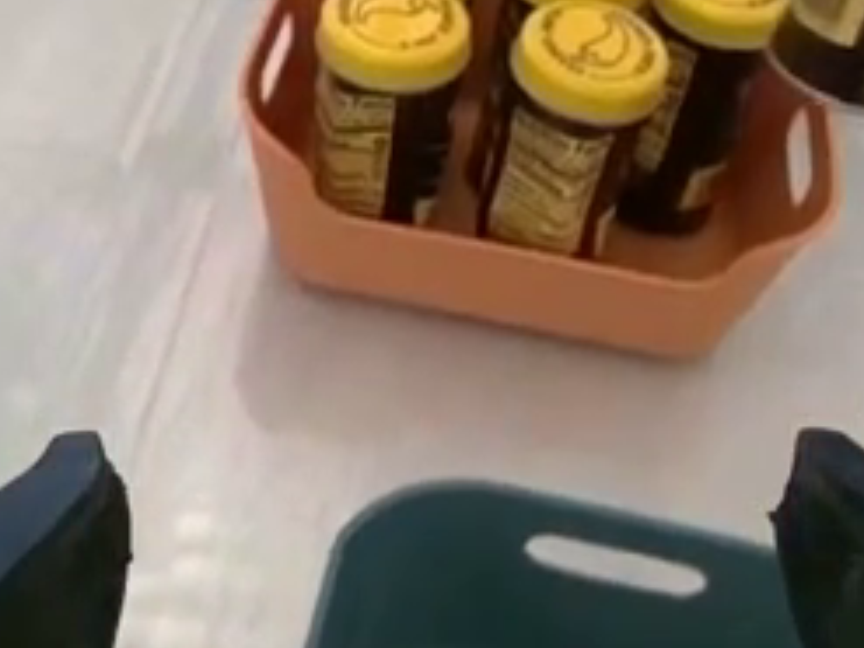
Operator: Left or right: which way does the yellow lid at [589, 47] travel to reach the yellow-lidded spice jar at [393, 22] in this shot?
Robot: left
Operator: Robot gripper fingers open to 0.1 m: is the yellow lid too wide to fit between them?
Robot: no
